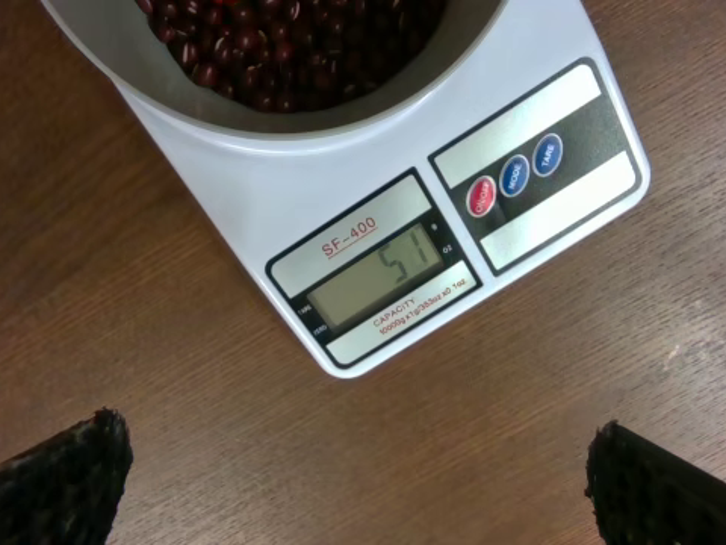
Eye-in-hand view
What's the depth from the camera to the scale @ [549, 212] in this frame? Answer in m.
0.191

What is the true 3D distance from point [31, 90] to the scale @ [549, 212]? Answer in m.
0.210

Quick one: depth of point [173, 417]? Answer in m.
0.223

